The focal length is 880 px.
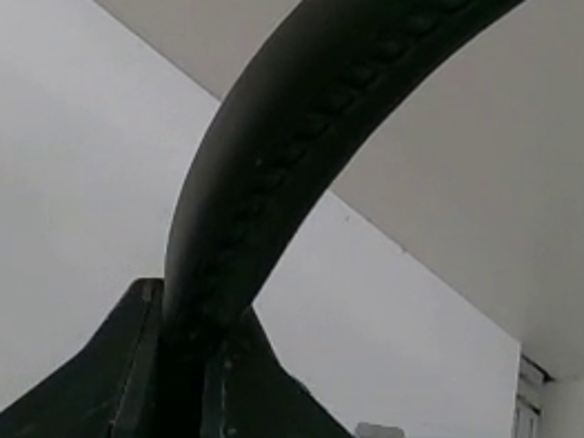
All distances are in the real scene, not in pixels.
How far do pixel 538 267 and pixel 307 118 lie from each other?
917 mm

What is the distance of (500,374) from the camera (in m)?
1.082

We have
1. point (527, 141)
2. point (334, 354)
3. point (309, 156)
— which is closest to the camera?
point (309, 156)

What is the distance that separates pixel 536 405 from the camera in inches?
45.23

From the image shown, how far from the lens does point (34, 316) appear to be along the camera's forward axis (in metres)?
0.668

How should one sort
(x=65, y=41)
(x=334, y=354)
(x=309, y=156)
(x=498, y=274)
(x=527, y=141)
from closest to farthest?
1. (x=309, y=156)
2. (x=65, y=41)
3. (x=527, y=141)
4. (x=334, y=354)
5. (x=498, y=274)

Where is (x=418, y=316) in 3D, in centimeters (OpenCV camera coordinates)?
(14.1, 11.0, 99.6)

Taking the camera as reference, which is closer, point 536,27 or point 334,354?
point 536,27

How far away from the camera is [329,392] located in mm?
871

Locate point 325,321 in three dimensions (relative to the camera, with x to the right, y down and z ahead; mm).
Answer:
(32, 103, 892)

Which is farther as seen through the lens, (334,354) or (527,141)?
(334,354)

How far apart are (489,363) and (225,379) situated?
1013mm

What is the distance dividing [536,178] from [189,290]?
784mm

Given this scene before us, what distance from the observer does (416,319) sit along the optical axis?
993 millimetres

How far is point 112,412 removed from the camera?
8.7cm

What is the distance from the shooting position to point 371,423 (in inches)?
35.48

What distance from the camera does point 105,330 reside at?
4.50 inches

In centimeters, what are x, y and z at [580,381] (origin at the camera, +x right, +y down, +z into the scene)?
(37.2, 21.0, 116.1)

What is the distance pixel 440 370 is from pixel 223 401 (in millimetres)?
939

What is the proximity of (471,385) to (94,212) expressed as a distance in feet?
1.710

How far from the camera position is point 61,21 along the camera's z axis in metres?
0.755

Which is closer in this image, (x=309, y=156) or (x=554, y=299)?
(x=309, y=156)

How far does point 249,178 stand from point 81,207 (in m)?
0.644
